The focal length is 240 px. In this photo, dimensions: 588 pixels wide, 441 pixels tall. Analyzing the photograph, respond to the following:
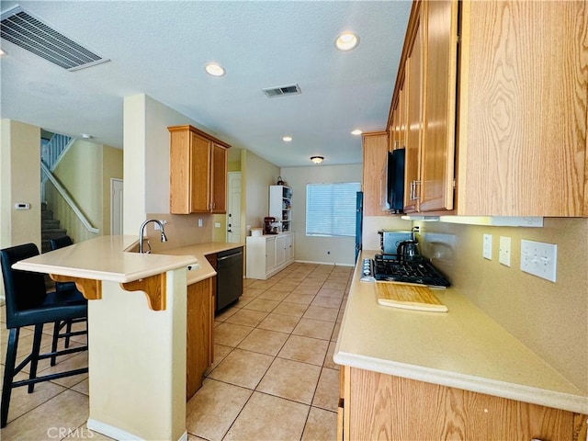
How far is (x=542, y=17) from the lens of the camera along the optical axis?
0.62 m

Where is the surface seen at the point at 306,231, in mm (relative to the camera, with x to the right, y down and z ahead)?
(341, 291, 6539)

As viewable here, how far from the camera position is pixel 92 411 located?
144 centimetres

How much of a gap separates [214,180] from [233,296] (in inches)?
65.7

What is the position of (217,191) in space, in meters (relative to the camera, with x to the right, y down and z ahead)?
(-1.12, -0.42, 3.47)

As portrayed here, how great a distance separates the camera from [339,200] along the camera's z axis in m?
6.23

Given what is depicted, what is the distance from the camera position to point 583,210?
0.61m

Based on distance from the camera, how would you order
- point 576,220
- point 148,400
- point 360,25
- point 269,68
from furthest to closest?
point 269,68
point 360,25
point 148,400
point 576,220

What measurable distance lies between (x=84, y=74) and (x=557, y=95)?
3292 mm

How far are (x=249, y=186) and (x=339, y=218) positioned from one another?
101 inches

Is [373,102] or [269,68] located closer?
[269,68]

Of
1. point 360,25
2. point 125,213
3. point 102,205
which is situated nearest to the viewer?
point 360,25

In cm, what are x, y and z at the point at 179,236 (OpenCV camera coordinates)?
(-151, 21, 313)

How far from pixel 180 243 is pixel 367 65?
292cm

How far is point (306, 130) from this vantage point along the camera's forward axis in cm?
369

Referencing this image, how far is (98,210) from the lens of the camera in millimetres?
4707

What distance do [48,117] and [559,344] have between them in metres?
5.18

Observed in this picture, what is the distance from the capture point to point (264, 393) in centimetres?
177

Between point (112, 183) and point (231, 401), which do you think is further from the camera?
point (112, 183)

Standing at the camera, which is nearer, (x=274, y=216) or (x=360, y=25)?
(x=360, y=25)

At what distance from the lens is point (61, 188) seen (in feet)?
16.0

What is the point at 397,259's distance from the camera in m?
2.30

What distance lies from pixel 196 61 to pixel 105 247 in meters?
1.66
